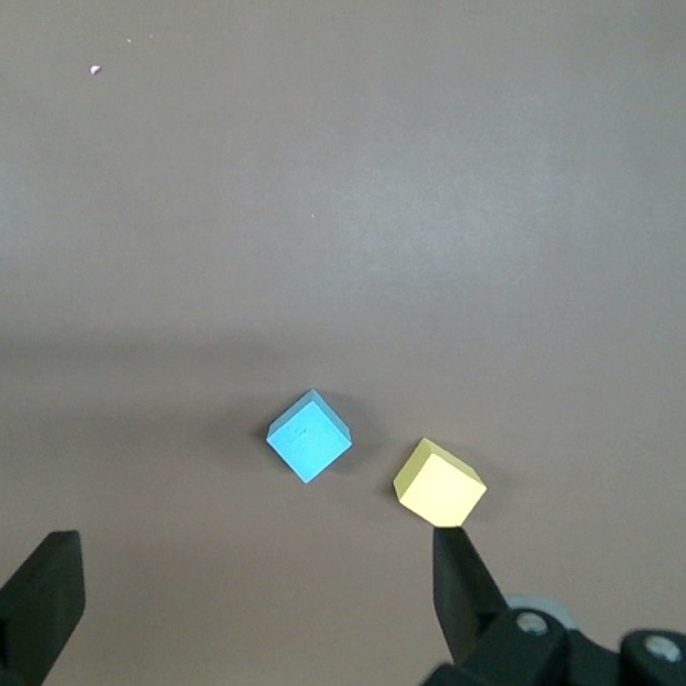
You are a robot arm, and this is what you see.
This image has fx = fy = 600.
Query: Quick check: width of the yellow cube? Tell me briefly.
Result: The yellow cube is approximately 75 millimeters in width.
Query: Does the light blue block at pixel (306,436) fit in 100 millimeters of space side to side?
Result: Yes.
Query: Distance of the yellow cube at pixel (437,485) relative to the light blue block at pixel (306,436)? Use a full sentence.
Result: The vector from the light blue block at pixel (306,436) to the yellow cube at pixel (437,485) has a length of 135 millimeters.
